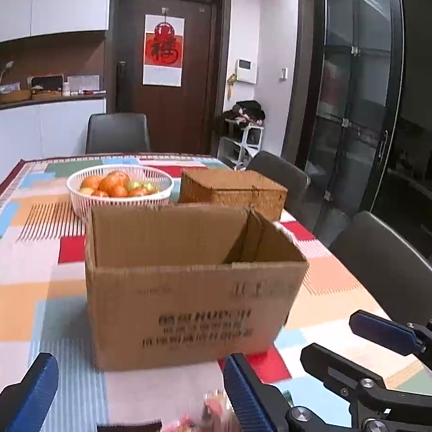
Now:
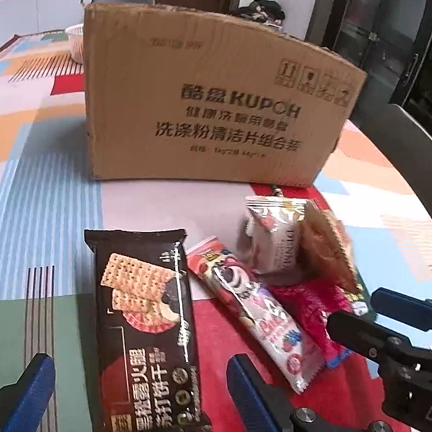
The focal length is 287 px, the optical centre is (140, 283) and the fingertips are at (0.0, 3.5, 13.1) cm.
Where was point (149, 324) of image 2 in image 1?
out of view
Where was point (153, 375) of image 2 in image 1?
out of view
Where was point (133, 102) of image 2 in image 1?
[125, 330]
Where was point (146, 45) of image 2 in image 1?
[132, 294]
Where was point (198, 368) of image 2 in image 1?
out of view
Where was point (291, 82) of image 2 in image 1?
[242, 295]
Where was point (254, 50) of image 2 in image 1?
[212, 283]
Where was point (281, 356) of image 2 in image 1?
out of view
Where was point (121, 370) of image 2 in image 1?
out of view
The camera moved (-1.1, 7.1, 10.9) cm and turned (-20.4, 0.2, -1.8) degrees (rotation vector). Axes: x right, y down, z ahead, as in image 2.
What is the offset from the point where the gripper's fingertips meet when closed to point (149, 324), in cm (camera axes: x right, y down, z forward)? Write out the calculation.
Match in image 1: out of view, so can't triangulate
Estimated depth ≈ 14.7 cm
Right of the camera = (x - centre x) × depth / focal length = (149 - 140) × 14.7 / 287 = 0.5 cm
Down from the camera = (y - centre y) × depth / focal length = (324 - 283) × 14.7 / 287 = 2.1 cm
Offset = (right, down, depth) - fingertips = (0.5, 2.1, 14.7) - (0.0, 3.5, 13.1) = (0.5, -1.4, 1.6) cm
Between the fingers? no
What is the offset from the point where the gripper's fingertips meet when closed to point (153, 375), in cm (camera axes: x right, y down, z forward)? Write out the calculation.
Match in image 1: out of view, so can't triangulate
Estimated depth ≈ 14.0 cm
Right of the camera = (x - centre x) × depth / focal length = (153 - 140) × 14.0 / 287 = 0.6 cm
Down from the camera = (y - centre y) × depth / focal length = (375 - 283) × 14.0 / 287 = 4.5 cm
Offset = (right, down, depth) - fingertips = (0.6, 4.5, 14.0) - (0.0, 3.5, 13.1) = (0.6, 1.0, 0.9) cm
Between the fingers? maybe
